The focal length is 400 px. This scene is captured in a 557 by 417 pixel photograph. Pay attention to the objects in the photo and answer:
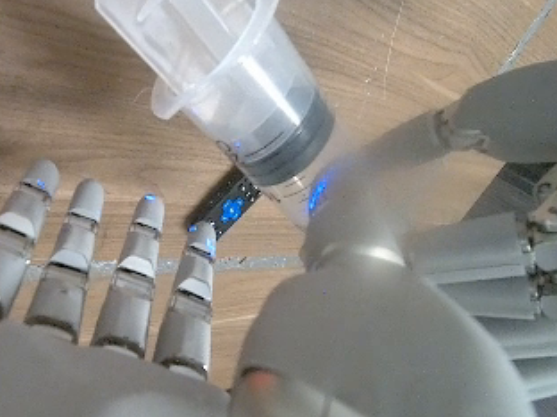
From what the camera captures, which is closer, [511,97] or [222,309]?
[511,97]

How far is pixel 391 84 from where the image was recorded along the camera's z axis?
0.485m

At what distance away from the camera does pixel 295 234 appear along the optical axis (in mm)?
525

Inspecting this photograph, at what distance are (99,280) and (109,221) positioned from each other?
0.207ft

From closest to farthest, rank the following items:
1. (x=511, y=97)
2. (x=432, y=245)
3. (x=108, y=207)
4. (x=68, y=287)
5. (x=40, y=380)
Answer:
(x=40, y=380) → (x=68, y=287) → (x=432, y=245) → (x=511, y=97) → (x=108, y=207)

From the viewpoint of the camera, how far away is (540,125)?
0.206 metres

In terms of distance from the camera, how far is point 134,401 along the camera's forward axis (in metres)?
0.059

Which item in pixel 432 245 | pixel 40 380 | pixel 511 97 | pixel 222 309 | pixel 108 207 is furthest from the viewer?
pixel 222 309

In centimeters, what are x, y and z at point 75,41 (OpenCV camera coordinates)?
(-13.2, -10.1, 24.8)

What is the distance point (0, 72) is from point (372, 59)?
341 mm

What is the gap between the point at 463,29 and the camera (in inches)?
20.11

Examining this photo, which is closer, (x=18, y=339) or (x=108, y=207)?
(x=18, y=339)

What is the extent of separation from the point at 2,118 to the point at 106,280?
17.4 cm

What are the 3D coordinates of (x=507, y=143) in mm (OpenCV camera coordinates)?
(97, -25, 213)

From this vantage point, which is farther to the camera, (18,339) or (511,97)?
(511,97)

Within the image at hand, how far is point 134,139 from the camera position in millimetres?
310

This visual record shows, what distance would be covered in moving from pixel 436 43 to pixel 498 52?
13.2 cm

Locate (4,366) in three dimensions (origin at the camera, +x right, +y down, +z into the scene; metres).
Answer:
(-0.043, 0.023, 0.053)

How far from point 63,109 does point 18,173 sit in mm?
55

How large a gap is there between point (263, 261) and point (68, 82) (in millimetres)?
320

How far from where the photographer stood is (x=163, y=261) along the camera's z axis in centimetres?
39.8

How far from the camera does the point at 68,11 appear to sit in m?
0.237

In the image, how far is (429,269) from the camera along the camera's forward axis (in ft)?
0.561
